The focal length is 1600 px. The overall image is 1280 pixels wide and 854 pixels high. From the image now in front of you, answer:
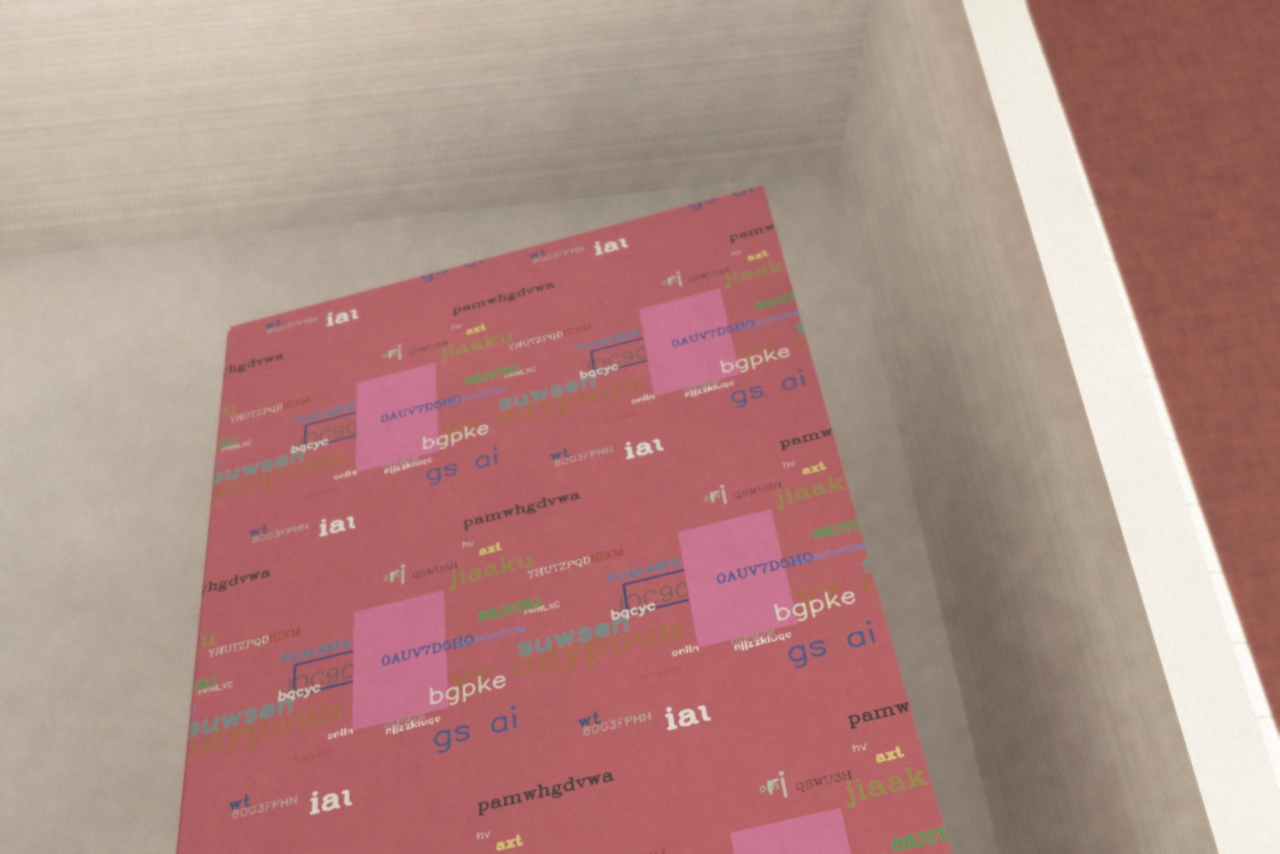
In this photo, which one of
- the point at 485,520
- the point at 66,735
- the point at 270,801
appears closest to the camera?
the point at 270,801

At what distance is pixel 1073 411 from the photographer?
10.55 inches

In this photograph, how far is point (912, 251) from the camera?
36.0 cm

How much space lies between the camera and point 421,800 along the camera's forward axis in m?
0.255

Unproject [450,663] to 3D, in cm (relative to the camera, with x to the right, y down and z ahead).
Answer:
(-3.2, 4.0, 27.3)

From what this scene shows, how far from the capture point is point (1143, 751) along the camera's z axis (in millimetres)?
254

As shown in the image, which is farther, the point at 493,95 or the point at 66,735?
the point at 493,95

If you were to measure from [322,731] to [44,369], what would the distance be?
0.171 meters

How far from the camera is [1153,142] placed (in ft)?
5.238

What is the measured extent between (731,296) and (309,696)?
0.112 metres

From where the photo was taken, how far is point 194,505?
0.380 meters

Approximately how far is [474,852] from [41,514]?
0.181 metres

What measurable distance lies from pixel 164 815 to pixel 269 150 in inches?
6.17

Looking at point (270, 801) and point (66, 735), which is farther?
point (66, 735)

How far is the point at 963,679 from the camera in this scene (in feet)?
1.174

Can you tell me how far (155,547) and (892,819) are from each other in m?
0.208

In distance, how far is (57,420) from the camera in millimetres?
390

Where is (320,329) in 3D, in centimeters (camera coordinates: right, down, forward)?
(-6.8, -2.1, 34.2)

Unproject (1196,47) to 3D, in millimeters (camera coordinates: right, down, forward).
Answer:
(574, -391, 1654)

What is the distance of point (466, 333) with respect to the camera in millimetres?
330

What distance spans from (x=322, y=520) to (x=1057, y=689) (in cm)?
14.0

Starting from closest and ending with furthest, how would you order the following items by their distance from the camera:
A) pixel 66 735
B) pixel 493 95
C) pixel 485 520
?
pixel 485 520, pixel 66 735, pixel 493 95

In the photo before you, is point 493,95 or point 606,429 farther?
point 493,95
